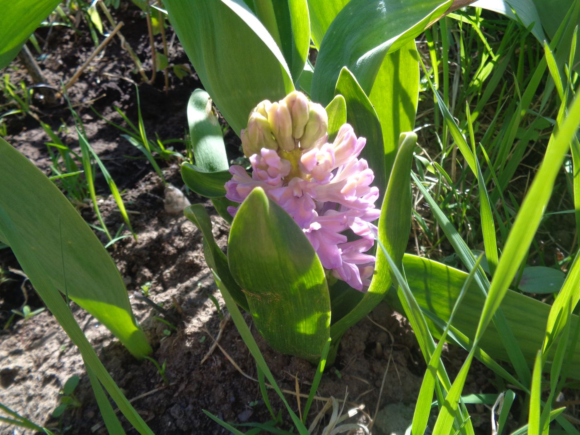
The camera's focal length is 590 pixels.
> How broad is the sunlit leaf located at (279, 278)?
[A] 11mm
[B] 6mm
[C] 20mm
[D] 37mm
[D] 37mm
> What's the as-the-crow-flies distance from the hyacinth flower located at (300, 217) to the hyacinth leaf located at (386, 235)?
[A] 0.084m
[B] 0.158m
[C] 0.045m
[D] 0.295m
[C] 0.045m
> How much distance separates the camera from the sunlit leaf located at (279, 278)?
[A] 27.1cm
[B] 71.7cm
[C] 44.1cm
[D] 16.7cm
[A] 27.1cm
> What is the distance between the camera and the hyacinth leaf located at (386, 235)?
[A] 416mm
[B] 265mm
[B] 265mm
